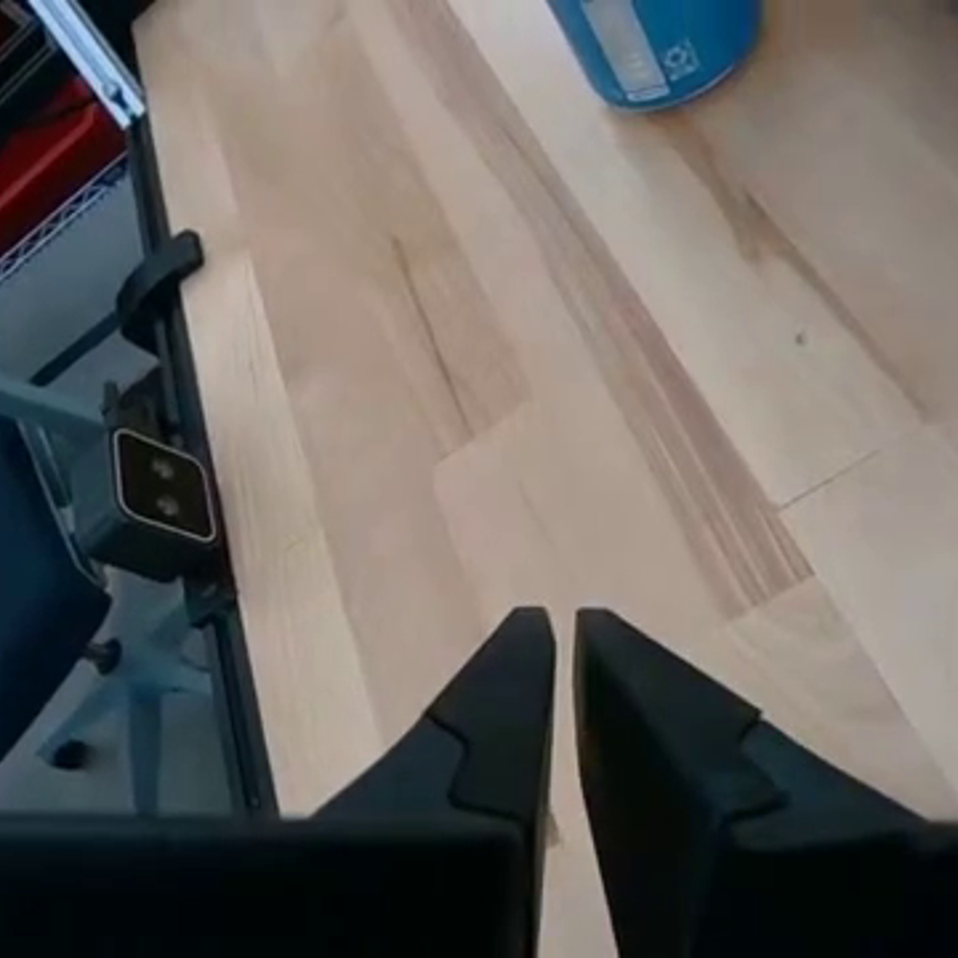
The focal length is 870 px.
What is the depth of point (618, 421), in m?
0.274
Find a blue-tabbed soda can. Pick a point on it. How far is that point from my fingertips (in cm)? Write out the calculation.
Where the fingertips would meet: pixel (562, 632), depth ≈ 10.9 cm
Blue-tabbed soda can: pixel (655, 49), depth ≈ 29.0 cm
Forward = object depth - fingertip depth = 29.0 - 10.9 = 18.1 cm
Right of the fingertips ≈ 4.9 cm
Down from the fingertips ≈ -16.5 cm
Distance = sqrt(forward^2 + right^2 + down^2) = sqrt(18.1^2 + 4.9^2 + (-16.5)^2) = 25.0 cm
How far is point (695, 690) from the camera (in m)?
0.080
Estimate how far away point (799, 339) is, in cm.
25.4
